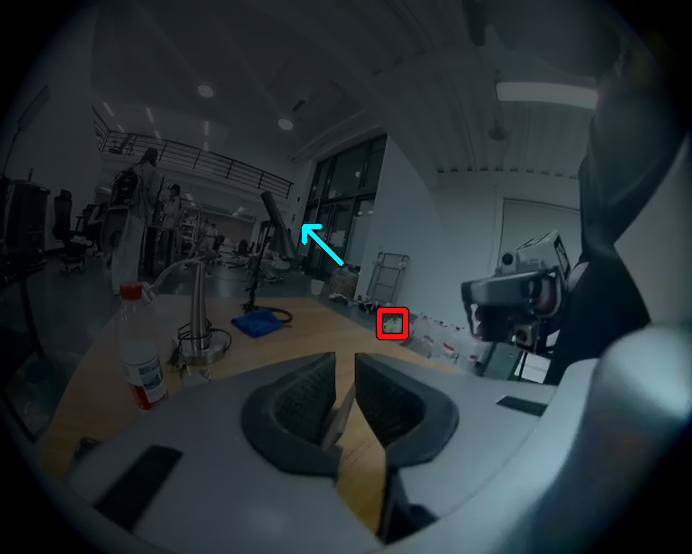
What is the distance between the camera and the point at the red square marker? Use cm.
Approximately 218 centimetres.

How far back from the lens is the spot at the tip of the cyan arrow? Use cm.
Approximately 533 centimetres.

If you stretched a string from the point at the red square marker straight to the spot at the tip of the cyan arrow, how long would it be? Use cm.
Approximately 442 centimetres.

